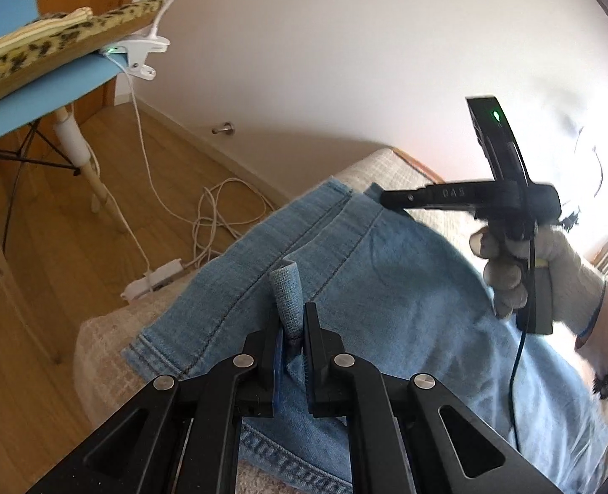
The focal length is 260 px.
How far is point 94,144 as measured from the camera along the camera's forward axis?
668mm

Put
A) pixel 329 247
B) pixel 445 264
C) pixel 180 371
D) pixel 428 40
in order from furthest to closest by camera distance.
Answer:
1. pixel 428 40
2. pixel 445 264
3. pixel 329 247
4. pixel 180 371

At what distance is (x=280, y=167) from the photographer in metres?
0.739

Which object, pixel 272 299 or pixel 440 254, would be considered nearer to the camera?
pixel 272 299

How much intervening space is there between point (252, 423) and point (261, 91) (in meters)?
0.758

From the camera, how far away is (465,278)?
0.202m

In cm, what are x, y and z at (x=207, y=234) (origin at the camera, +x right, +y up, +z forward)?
(-23.8, 3.0, 61.2)

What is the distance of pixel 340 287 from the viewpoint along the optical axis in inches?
5.74

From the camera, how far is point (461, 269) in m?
0.210

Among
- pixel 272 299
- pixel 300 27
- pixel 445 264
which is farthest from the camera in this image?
pixel 300 27

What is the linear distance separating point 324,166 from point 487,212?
20.84 inches

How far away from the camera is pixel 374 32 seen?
425 millimetres

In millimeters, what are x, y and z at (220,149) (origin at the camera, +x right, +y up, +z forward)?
(-286, 336, 809)

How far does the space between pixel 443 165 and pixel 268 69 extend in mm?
525

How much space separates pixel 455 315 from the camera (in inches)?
6.63

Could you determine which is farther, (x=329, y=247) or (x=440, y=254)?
(x=440, y=254)

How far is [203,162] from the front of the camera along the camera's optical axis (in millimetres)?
791

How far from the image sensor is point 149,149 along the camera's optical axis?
0.745m

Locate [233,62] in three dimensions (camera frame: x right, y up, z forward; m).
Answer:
(-0.210, 0.561, 0.616)

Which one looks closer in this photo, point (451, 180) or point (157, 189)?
point (451, 180)

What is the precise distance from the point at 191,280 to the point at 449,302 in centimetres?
18.2

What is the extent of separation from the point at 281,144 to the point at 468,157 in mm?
500

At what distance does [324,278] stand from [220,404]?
10.0 cm
